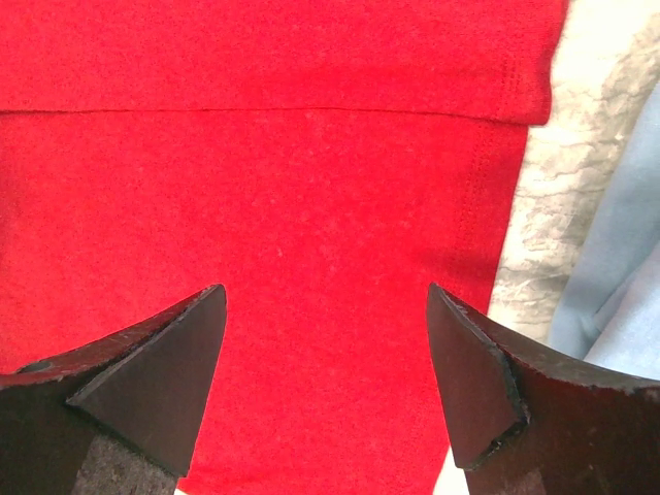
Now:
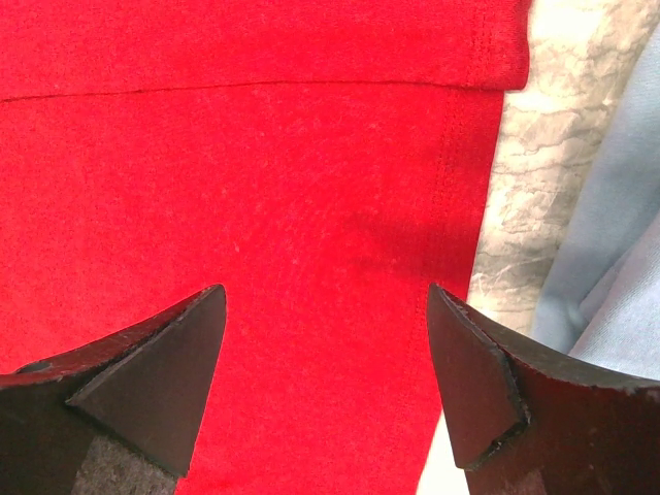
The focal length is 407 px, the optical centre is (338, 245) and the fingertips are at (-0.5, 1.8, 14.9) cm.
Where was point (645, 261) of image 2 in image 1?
[652, 276]
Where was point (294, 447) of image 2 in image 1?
[317, 445]
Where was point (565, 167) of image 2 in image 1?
[581, 193]
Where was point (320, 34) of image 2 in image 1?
[369, 69]
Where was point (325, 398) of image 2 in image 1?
[350, 398]
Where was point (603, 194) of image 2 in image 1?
[615, 218]
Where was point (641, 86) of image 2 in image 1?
[649, 124]
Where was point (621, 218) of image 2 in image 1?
[631, 239]
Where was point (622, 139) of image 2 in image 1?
[632, 170]
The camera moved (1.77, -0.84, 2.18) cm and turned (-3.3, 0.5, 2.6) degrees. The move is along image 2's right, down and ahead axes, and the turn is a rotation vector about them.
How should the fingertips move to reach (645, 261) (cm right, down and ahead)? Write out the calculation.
In image 1: (652, 276)
Lens distortion: small
With the camera's turn undone = (652, 276) rotated by (3.3, -0.5, -2.6) degrees = (646, 238)
Shift in y = 238 − 261 = -23 px
Pixels from centre = 238 − 245 = -7 px
Depth = (focal length × move down − pixels from centre × move ahead) / shift = (407 × (-0.84) − (-7) × 2.18) / (-23) = (-341.88 − (-15.26)) / (-23) = -326.62 / (-23) = 14.2 cm
Right of the camera ≈ 10.9 cm
Down from the camera ≈ 0.6 cm
From the fingertips = (right, down, depth) − fingertips = (10.9, 0.6, 14.2) − (-0.5, 1.8, 14.9) = (11.4, -1.2, -0.7) cm
Between the fingers? no
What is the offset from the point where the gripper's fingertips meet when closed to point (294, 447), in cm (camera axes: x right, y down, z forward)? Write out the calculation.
In image 1: (317, 445)
Lens distortion: small
With the camera's turn undone = (317, 445) rotated by (3.3, -0.5, -2.6) degrees = (322, 418)
Shift in y = 418 − 447 = -29 px
Pixels from centre = 418 − 245 = 173 px
Depth = (focal length × move down − pixels from centre × move ahead) / shift = (407 × (-0.84) − 173 × 2.18) / (-29) = (-341.88 − 377.14) / (-29) = -719.02 / (-29) = 24.8 cm
Right of the camera = (x − centre x) × depth / focal length = (294 − 338) × 24.8 / 407 = -2.7 cm
Down from the camera = (y − centre y) × depth / focal length = (447 − 245) × 24.8 / 407 = 12.3 cm
From the fingertips = (right, down, depth) − fingertips = (-2.7, 12.3, 24.8) − (-0.5, 1.8, 14.9) = (-2.2, 10.5, 9.9) cm
Between the fingers? no
